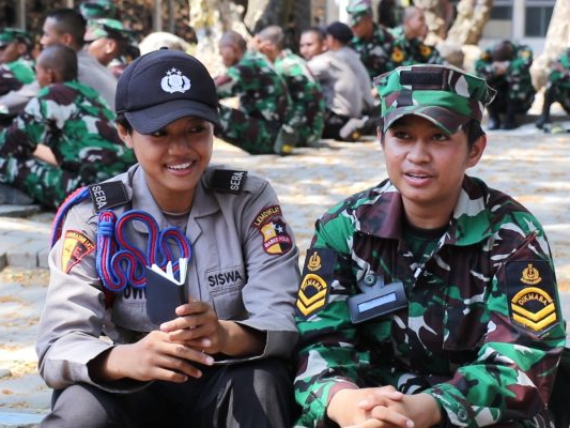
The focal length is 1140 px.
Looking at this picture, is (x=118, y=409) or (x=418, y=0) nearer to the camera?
(x=118, y=409)

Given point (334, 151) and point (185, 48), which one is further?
point (185, 48)

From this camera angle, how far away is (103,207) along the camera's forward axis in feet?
9.52

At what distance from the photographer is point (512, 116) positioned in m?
14.6

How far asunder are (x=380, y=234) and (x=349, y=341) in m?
0.28

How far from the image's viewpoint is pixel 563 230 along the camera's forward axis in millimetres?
7224

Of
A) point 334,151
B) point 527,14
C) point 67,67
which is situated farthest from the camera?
point 527,14

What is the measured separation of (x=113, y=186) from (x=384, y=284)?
0.75 metres

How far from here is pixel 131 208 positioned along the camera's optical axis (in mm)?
2959

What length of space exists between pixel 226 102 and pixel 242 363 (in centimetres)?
1122

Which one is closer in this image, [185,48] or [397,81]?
[397,81]

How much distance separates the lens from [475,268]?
2.72 meters

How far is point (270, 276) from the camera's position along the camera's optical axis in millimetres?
2921

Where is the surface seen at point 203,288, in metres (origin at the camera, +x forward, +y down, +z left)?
(2.92, 0.19, 0.21)

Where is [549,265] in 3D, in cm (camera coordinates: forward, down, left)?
(267, 12, -62)

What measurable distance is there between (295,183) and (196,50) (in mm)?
7137

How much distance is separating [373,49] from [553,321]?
448 inches

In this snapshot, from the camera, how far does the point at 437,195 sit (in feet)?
8.97

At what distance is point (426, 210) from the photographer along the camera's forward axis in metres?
2.79

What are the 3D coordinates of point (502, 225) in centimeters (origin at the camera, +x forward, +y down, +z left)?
(273, 3, -52)

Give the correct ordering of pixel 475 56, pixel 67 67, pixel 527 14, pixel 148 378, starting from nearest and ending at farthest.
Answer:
1. pixel 148 378
2. pixel 67 67
3. pixel 475 56
4. pixel 527 14

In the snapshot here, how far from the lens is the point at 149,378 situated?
102 inches

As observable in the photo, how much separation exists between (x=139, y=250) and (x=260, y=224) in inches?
13.0
